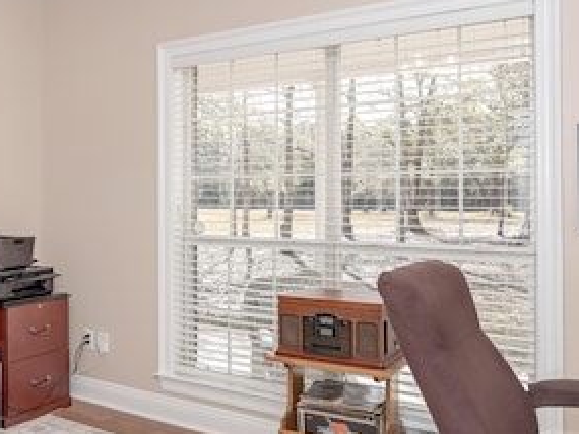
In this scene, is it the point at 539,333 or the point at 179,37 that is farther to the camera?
the point at 179,37

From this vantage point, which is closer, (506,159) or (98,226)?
(506,159)

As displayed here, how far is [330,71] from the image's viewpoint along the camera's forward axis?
3281 millimetres

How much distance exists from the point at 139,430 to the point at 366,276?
154 centimetres

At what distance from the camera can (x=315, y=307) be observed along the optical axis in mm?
2861

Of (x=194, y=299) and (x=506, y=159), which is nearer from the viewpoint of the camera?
(x=506, y=159)

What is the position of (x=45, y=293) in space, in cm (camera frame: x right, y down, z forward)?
(-152, 48, 376)

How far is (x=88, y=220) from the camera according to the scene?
12.9 ft

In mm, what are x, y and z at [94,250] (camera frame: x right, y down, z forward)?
(-1259, 215, 3916)

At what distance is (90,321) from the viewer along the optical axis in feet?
12.9

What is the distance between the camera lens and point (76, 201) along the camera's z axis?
399 cm

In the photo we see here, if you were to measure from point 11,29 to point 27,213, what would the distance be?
1.23m

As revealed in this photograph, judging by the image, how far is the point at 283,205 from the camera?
3.41 meters

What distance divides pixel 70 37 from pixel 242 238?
6.02 ft

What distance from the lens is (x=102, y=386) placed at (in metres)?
3.87

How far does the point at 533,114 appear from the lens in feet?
9.35

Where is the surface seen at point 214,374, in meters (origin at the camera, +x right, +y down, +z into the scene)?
(-0.44, 0.90, 3.58)

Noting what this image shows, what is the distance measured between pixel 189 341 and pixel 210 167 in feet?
3.39

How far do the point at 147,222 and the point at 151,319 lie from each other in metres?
0.59

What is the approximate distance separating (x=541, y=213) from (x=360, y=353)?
955 millimetres

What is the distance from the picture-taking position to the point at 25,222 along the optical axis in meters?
4.03
